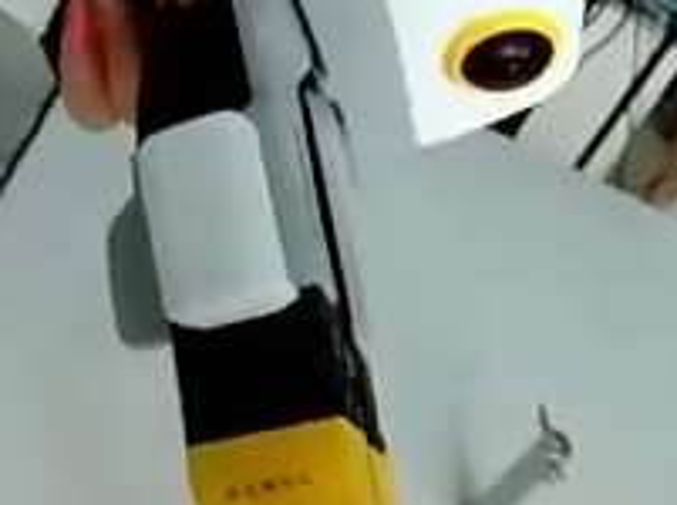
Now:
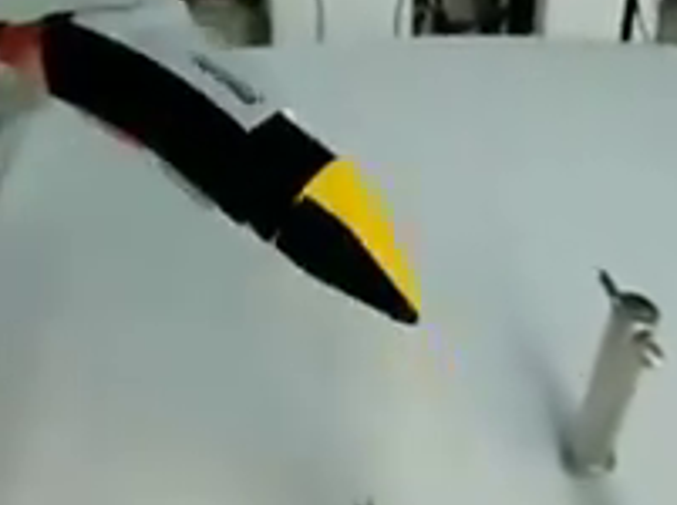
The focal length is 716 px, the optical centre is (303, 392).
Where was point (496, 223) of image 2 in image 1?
[456, 316]
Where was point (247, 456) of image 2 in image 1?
hidden
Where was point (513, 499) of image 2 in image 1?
out of view
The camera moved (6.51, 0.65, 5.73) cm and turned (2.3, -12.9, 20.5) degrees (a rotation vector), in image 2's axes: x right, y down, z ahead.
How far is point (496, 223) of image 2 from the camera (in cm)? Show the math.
In image 1: (456, 316)
Lens distortion: too large to triangulate
Depth by eye: about 31.3 cm
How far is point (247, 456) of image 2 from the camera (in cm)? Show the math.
In image 1: hidden, so can't triangulate
Depth by eye: about 22.5 cm
